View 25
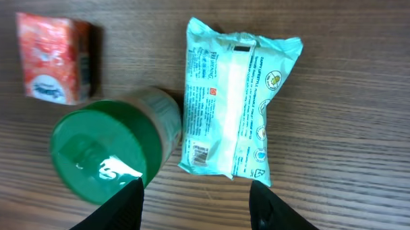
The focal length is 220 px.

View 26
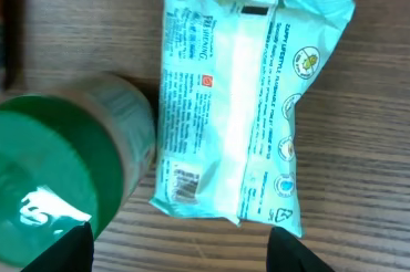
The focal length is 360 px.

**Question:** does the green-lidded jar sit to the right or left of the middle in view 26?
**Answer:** left

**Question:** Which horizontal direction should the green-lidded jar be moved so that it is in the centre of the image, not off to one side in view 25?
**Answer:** right

